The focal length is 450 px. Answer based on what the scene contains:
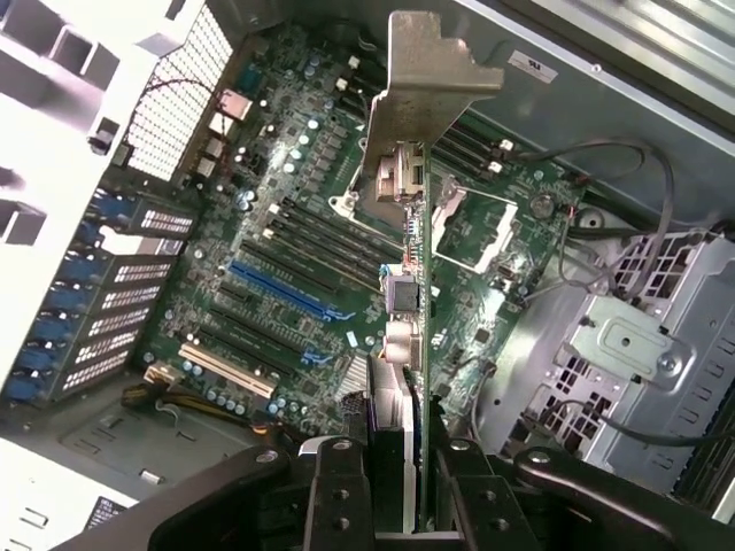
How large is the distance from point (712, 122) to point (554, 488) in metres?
0.254

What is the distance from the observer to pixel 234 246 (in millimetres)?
387

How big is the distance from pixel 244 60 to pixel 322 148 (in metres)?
0.092

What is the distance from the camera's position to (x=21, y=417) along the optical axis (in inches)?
10.59

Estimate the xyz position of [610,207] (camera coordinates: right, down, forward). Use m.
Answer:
(0.223, -0.068, 0.409)

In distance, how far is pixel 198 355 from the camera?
1.243 feet

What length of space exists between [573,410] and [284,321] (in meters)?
0.252

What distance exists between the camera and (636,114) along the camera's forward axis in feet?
0.865

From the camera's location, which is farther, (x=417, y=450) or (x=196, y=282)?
(x=196, y=282)

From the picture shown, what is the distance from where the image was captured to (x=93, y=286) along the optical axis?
0.913ft

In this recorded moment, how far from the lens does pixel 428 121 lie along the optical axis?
112 millimetres

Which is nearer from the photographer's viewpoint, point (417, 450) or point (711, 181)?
point (417, 450)

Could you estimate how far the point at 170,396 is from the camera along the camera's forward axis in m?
0.364

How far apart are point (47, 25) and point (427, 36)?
433 millimetres

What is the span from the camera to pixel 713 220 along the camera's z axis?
35.4cm

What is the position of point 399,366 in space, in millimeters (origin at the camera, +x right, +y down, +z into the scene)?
(11, 28, 146)

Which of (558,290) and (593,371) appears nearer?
(593,371)
